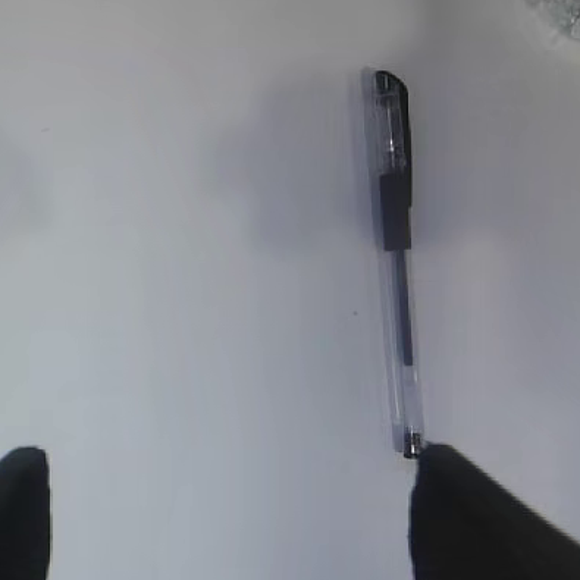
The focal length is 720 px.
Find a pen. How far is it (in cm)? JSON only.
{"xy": [395, 257], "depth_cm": 28.6}
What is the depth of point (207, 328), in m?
0.28
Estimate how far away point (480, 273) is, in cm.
29.1
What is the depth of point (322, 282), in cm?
28.4
